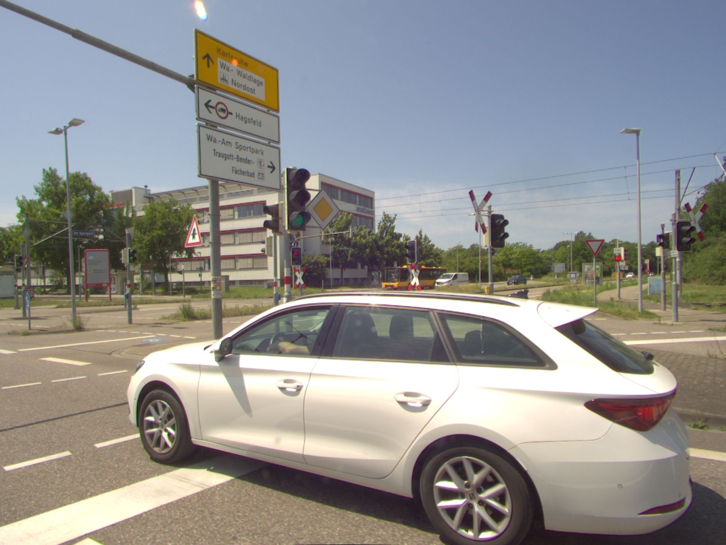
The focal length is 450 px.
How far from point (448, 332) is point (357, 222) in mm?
67519

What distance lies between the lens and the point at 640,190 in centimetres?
1772

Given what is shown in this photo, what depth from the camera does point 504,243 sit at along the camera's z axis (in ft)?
44.9

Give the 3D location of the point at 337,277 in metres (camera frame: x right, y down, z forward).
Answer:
(-3.66, 0.74, 64.18)

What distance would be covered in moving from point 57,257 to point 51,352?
55602 mm

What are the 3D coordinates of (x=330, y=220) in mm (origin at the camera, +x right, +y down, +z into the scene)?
(-671, -1018, 9000)

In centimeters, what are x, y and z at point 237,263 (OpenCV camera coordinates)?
(-1656, -120, 5804)

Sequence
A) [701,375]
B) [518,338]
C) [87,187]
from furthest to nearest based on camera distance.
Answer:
[87,187], [701,375], [518,338]

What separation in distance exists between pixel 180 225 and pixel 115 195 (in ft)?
93.3

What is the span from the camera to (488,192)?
1303 cm

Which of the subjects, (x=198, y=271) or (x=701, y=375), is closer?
(x=701, y=375)

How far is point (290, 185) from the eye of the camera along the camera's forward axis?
8.20m

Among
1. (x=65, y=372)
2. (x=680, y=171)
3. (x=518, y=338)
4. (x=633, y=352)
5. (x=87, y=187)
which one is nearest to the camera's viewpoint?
(x=633, y=352)

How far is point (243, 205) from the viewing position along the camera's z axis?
5749 cm

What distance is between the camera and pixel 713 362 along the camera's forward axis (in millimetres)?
8063

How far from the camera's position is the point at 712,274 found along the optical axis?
122 feet

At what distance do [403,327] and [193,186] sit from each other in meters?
69.3

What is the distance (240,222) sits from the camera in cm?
5768

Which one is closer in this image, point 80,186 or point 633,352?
point 633,352

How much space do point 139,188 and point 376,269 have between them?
130 feet

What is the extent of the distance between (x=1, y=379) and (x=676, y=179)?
3267 cm

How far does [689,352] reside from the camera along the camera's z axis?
9.70 meters

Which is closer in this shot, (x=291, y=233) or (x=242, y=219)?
(x=291, y=233)
